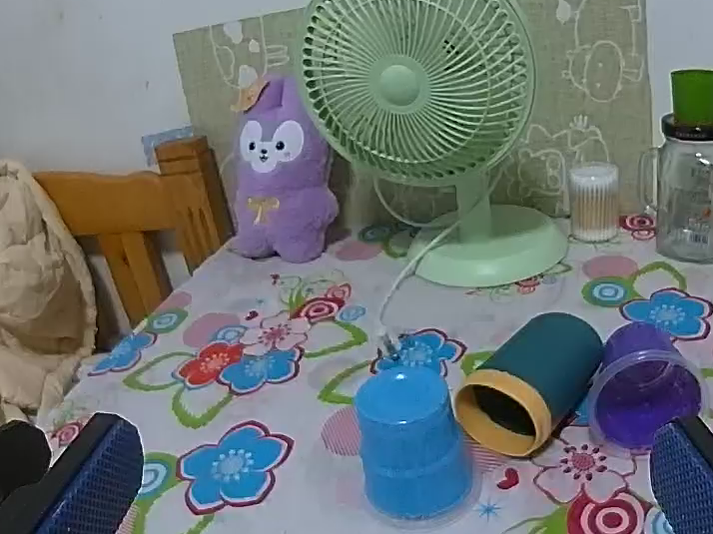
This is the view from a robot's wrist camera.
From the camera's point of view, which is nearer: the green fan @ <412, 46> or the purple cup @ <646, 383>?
the purple cup
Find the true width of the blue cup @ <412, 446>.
5.9 centimetres
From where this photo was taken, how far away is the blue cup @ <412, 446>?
31.9 centimetres
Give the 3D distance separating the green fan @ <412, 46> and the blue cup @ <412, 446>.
31.8 centimetres
